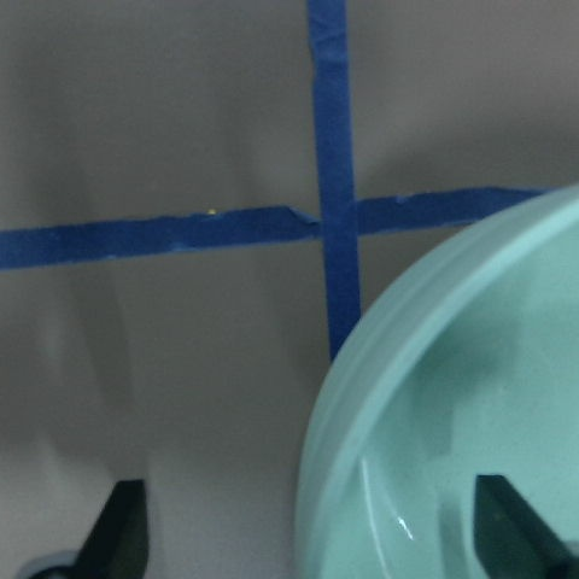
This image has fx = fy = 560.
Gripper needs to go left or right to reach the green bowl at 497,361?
Right.
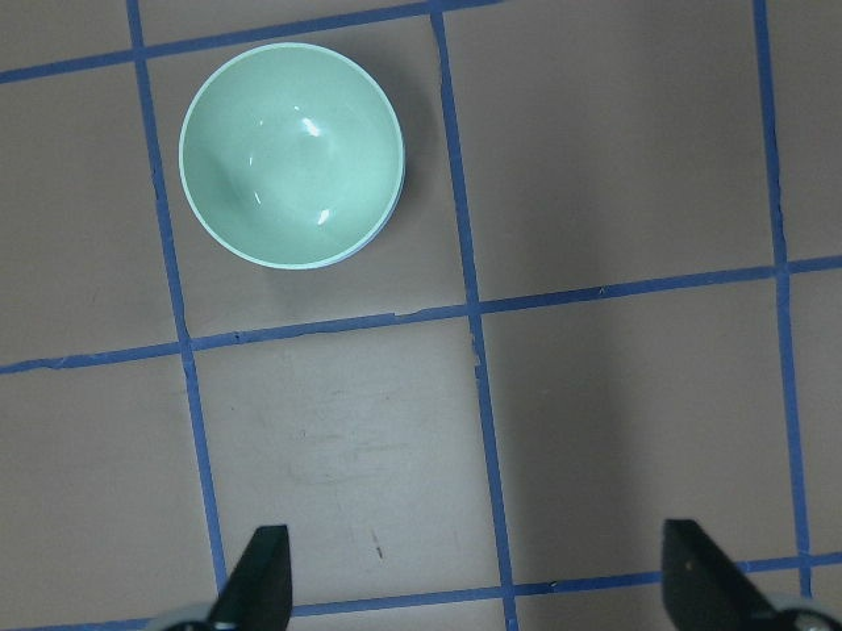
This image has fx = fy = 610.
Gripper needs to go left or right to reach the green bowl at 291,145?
Left.
